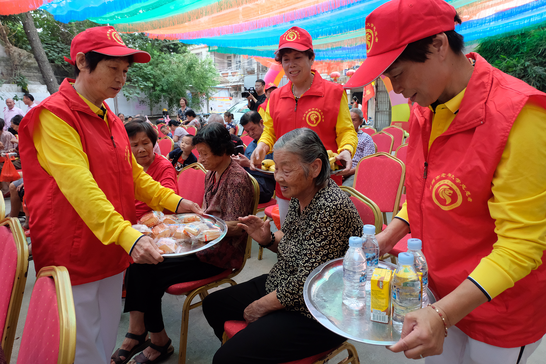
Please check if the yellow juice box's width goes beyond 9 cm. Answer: no
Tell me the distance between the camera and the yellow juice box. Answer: around 97.7 cm
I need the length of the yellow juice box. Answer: around 14.0 cm
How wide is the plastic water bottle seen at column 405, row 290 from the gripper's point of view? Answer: around 7.1 cm
